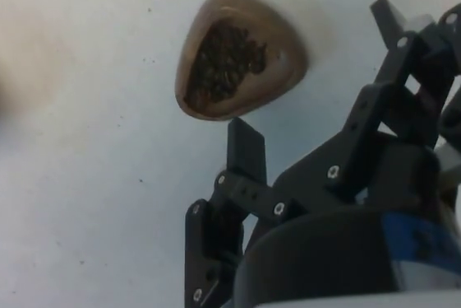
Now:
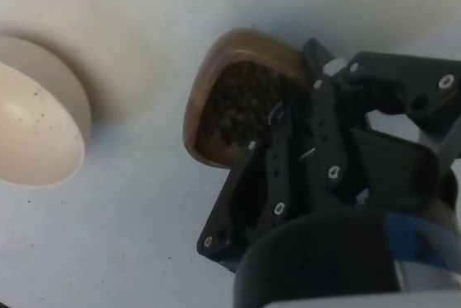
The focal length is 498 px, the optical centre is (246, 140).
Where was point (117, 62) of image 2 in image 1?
[10, 49]
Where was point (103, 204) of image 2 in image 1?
[6, 206]
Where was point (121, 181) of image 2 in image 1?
[23, 180]
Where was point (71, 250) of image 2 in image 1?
out of view
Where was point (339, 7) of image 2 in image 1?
out of view
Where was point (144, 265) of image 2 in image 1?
[54, 272]
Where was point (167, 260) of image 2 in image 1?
[78, 265]
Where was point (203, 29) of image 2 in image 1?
[99, 13]
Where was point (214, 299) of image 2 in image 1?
[132, 304]
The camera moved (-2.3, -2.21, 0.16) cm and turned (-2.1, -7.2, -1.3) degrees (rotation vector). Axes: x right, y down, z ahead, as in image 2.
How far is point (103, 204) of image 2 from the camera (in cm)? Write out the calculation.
Same point in image 1: (6, 206)
Lens distortion: small
With the camera's turn undone = (6, 206) rotated by (2.1, 7.2, 1.3) degrees = (79, 180)
Disparity in x = 79 - 103 = -24 px
Pixels from centre = 79 - 246 = -167 px
Depth = (focal length * move right - pixels from centre * move ahead) / disparity = (498 * (-2.3) - (-167) * 0.16) / (-24) = (-1145.4 - (-26.72)) / (-24) = -1118.68 / (-24) = 46.6 cm
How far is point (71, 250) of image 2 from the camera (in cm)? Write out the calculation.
Same point in image 1: out of view, so can't triangulate
Depth by eye ≈ 53.9 cm
